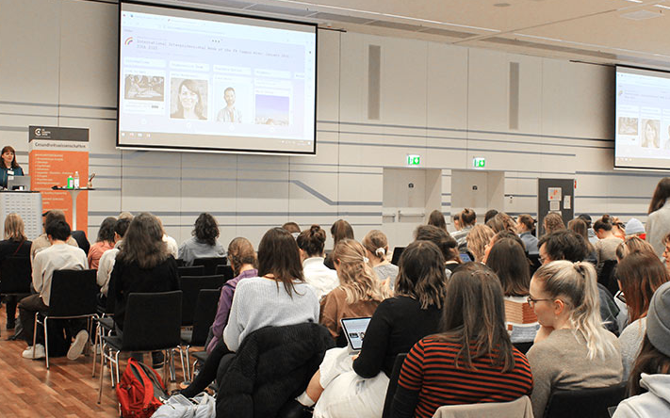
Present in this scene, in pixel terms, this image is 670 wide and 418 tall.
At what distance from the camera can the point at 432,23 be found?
41.5 ft

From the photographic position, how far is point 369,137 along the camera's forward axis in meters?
14.1

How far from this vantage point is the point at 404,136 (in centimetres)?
1447

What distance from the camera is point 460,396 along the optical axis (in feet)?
8.32

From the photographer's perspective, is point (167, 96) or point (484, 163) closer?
point (167, 96)

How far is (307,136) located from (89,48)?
399cm

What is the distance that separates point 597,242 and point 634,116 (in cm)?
1060

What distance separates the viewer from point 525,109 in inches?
625

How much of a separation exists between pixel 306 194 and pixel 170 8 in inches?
166

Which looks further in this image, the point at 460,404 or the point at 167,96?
the point at 167,96

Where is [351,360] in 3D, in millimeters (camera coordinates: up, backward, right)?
(-718, -3378, 76)

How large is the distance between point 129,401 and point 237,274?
1.16 meters

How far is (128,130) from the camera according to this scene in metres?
11.3

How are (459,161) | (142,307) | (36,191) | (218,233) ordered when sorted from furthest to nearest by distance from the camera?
(459,161) → (36,191) → (218,233) → (142,307)

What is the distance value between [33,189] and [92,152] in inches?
81.2

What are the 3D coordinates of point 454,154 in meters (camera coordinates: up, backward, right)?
(1.15, -15.08, 2.54)

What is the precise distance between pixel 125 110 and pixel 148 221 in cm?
630

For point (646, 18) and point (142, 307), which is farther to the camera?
point (646, 18)

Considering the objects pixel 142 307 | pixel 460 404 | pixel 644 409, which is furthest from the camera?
pixel 142 307

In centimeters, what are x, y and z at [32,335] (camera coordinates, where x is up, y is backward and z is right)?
(-127, -709, -303)

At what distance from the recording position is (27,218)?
8977 millimetres

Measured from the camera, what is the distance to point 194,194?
40.4 feet

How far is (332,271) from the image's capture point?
212 inches
